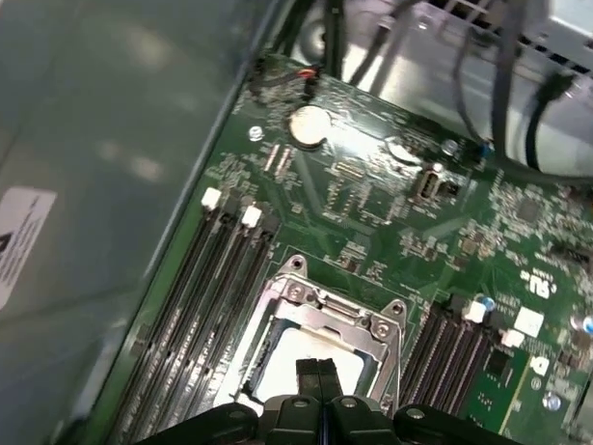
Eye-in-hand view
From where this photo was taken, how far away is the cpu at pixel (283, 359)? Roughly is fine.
The picture puts the cpu at pixel (283, 359) at a depth of 18 centimeters.
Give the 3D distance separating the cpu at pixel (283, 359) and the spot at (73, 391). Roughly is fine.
A string stretched from the cpu at pixel (283, 359) to the spot at (73, 391) would measure 10 centimeters.
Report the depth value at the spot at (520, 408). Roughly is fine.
The camera is separated from the spot at (520, 408) by 19 centimeters.
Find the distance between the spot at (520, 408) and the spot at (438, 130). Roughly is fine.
The segment joining the spot at (520, 408) and the spot at (438, 130) has a length of 15 centimeters.
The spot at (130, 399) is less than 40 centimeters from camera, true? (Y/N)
Y.
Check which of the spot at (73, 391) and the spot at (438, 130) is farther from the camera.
Of the spot at (73, 391) and the spot at (438, 130), the one sitting further away is the spot at (438, 130).
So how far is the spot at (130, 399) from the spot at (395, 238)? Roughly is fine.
The 3D distance between the spot at (130, 399) and the spot at (395, 238) comes to 15 centimeters.
